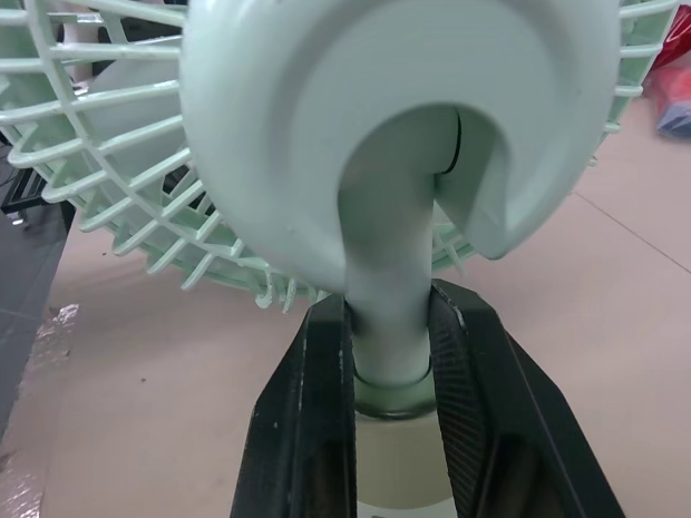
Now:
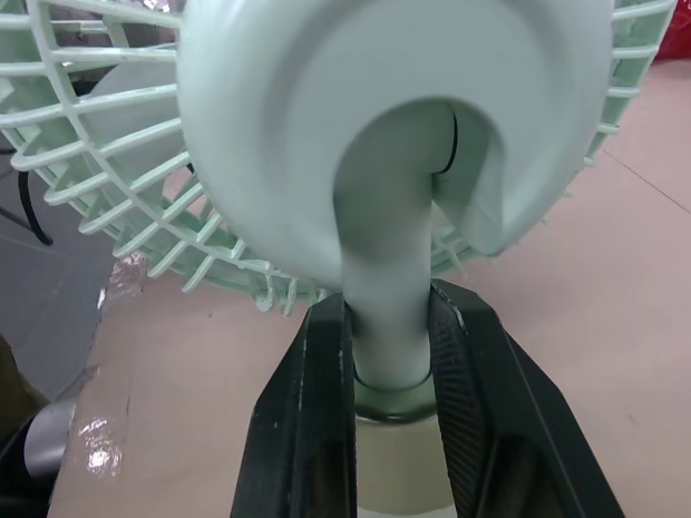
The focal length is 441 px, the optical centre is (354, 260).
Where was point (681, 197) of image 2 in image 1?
[631, 221]
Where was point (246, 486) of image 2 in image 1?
on the gripper
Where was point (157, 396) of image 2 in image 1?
[77, 486]
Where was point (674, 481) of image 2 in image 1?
out of view
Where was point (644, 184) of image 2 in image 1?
[595, 209]
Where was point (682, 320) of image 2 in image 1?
[644, 354]
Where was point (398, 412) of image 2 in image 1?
moved
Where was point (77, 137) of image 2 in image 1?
moved
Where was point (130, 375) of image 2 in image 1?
[47, 463]
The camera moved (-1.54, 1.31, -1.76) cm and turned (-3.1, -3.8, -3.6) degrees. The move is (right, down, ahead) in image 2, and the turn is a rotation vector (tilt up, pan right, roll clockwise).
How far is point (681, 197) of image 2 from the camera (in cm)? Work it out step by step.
Same point in image 1: (631, 221)
Lens distortion: small
Corrected for the turn = (631, 221) rotated by (3.1, 3.8, 3.6) degrees = (678, 214)
Shift in y = 214 − 197 = 17 px
Pixels from centre = 214 − 260 = -46 px
Depth = (focal length × move down − pixels from centre × move ahead) ÷ shift = (441 × 1.31 − (-46) × (-1.76)) ÷ 17 = (577.71 − 80.96) ÷ 17 = 496.75 ÷ 17 = 29.2 cm
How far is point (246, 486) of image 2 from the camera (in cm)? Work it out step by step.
Same point in image 1: it moves with the camera, so can't triangulate
Depth by eye ≈ 5.6 cm
